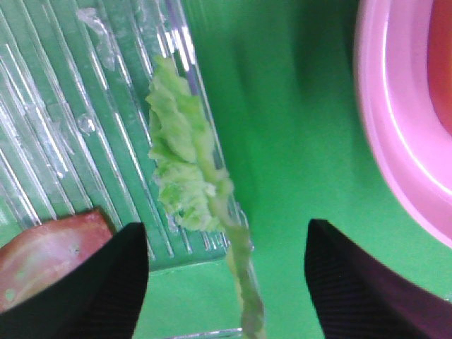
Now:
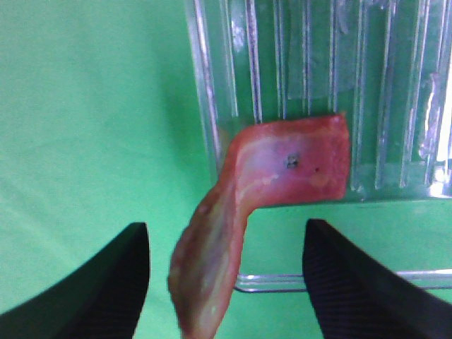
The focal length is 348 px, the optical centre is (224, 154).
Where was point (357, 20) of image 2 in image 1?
[78, 142]
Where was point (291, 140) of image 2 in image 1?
[65, 234]
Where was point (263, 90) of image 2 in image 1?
[30, 199]
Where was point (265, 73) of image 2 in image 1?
[27, 187]
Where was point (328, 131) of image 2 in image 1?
[89, 226]
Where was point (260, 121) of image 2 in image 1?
[38, 221]
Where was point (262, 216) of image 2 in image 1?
hidden
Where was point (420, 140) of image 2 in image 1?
[169, 221]
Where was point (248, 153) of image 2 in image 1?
[29, 251]
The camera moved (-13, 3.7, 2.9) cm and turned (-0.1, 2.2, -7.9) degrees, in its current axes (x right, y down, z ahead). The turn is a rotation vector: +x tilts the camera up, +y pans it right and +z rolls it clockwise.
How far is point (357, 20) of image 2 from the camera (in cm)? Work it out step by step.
Match in image 1: (78, 142)
Lens distortion: small
With the camera's turn undone = (78, 142) rotated by (0.1, -2.2, 7.9) degrees = (65, 120)
Parallax in x = 65 - 357 = -292 px
Pixels from centre = 65 - 224 = -159 px
Depth = (focal length × move right - pixels from centre × move ahead) / parallax = (348 × (-13) - (-159) × 2.9) / (-292) = (-4524 - (-461.1)) / (-292) = -4062.9 / (-292) = 13.9 cm
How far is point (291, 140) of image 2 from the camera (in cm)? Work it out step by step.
Match in image 1: (65, 234)
Lens distortion: small
With the camera's turn undone = (65, 234) rotated by (0.1, -2.2, 7.9) degrees = (39, 211)
Parallax in x = 39 - 291 = -252 px
Pixels from centre = 39 - 224 = -185 px
Depth = (focal length × move right - pixels from centre × move ahead) / parallax = (348 × (-13) - (-185) × 2.9) / (-252) = (-4524 - (-536.5)) / (-252) = -3987.5 / (-252) = 15.8 cm
